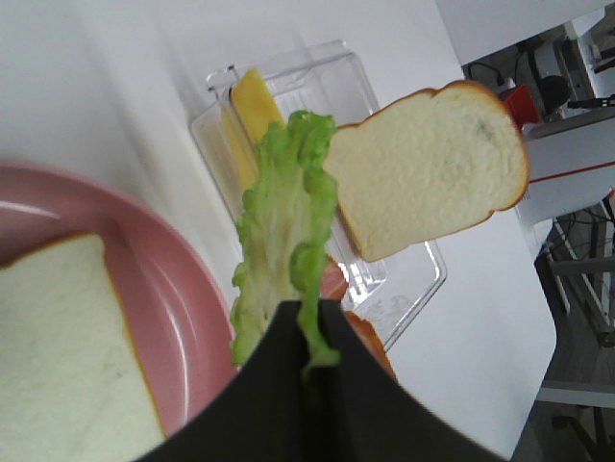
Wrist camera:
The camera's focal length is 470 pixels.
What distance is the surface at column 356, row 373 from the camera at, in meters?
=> 0.083 m
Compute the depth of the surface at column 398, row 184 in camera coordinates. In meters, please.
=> 0.332 m
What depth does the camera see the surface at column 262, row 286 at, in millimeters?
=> 143 mm
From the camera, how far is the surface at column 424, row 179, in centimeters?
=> 32.6 cm
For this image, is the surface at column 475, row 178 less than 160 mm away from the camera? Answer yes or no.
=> no
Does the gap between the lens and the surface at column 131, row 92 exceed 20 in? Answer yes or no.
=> no
